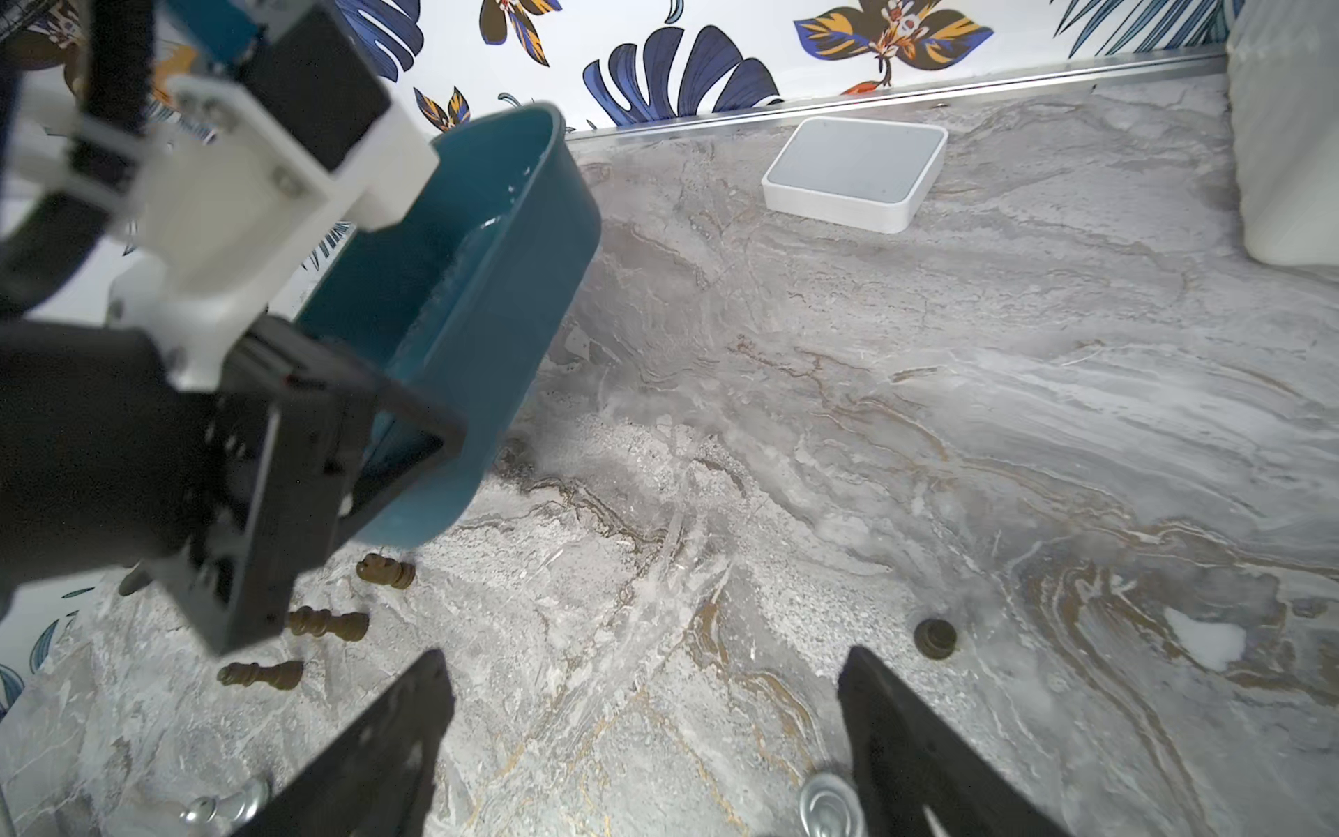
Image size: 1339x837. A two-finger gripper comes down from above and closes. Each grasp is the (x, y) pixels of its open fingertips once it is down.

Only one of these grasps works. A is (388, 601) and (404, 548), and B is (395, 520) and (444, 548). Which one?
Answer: A

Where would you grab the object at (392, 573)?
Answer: [[384, 605], [409, 545]]

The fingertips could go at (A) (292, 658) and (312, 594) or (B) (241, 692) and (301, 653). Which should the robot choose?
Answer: B

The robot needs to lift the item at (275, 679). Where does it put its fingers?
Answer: [[254, 704], [287, 646]]

